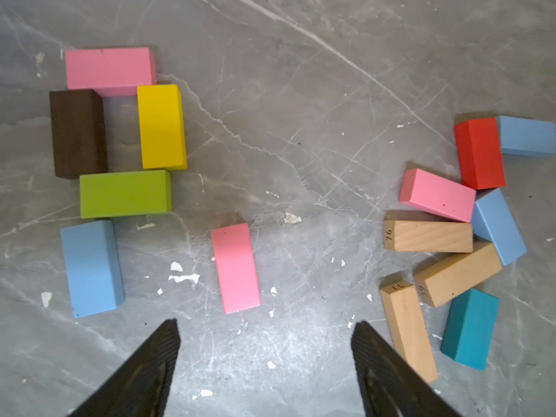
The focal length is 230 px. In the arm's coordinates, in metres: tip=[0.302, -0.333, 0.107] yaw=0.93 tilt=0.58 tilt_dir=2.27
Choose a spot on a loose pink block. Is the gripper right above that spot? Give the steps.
Loose pink block: at (236, 267)
Where the gripper would land: (245, 283)
Error right in the picture: about -0.008 m
Error up in the picture: about 0.012 m
Picture right, in the arm's axes = (cos(yaw), sin(yaw)) = (cos(0.93), sin(0.93)) = (0.598, 0.802)
Picture up, in the arm's axes = (-sin(yaw), cos(yaw)) = (-0.802, 0.598)
Move = error right * picture right + error up * picture up = -0.008 * (0.598, 0.802) + 0.012 * (-0.802, 0.598) = (-0.014, 0.001) m
Goal = tip + move = (0.302, -0.333) + (-0.014, 0.001) = (0.288, -0.332) m
Distance to move = sqrt((-0.014)^2 + 0.001^2) = 0.014 m
Lined up (within 0.02 m)? 0.014 < 0.02, so yes
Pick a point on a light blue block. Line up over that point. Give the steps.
Light blue block: at (92, 267)
Where the gripper would land: (245, 283)
Error right in the picture: about -0.109 m
Error up in the picture: about 0.014 m
Picture right, in the arm's axes = (cos(yaw), sin(yaw)) = (cos(0.93), sin(0.93)) = (0.598, 0.802)
Picture up, in the arm's axes = (-sin(yaw), cos(yaw)) = (-0.802, 0.598)
Move = error right * picture right + error up * picture up = -0.109 * (0.598, 0.802) + 0.014 * (-0.802, 0.598) = (-0.076, -0.079) m
Goal = tip + move = (0.302, -0.333) + (-0.076, -0.079) = (0.226, -0.412) m
Distance to move = sqrt((-0.076)^2 + (-0.079)^2) = 0.110 m
Already lined up (within 0.02 m)? 0.110 >= 0.02, so no
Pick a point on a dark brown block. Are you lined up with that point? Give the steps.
Dark brown block: at (77, 133)
Where the gripper would land: (245, 283)
Error right in the picture: about -0.124 m
Error up in the picture: about 0.104 m
Picture right, in the arm's axes = (cos(yaw), sin(yaw)) = (cos(0.93), sin(0.93)) = (0.598, 0.802)
Picture up, in the arm's axes = (-sin(yaw), cos(yaw)) = (-0.802, 0.598)
Move = error right * picture right + error up * picture up = -0.124 * (0.598, 0.802) + 0.104 * (-0.802, 0.598) = (-0.158, -0.037) m
Goal = tip + move = (0.302, -0.333) + (-0.158, -0.037) = (0.144, -0.370) m
Distance to move = sqrt((-0.158)^2 + (-0.037)^2) = 0.162 m
Lined up (within 0.02 m)? 0.162 >= 0.02, so no
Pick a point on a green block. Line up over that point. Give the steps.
Green block: at (124, 193)
Where the gripper would land: (245, 283)
Error right in the picture: about -0.089 m
Error up in the picture: about 0.063 m
Picture right, in the arm's axes = (cos(yaw), sin(yaw)) = (cos(0.93), sin(0.93)) = (0.598, 0.802)
Picture up, in the arm's axes = (-sin(yaw), cos(yaw)) = (-0.802, 0.598)
Move = error right * picture right + error up * picture up = -0.089 * (0.598, 0.802) + 0.063 * (-0.802, 0.598) = (-0.104, -0.034) m
Goal = tip + move = (0.302, -0.333) + (-0.104, -0.034) = (0.198, -0.367) m
Distance to move = sqrt((-0.104)^2 + (-0.034)^2) = 0.109 m
Already lined up (within 0.02 m)? 0.109 >= 0.02, so no
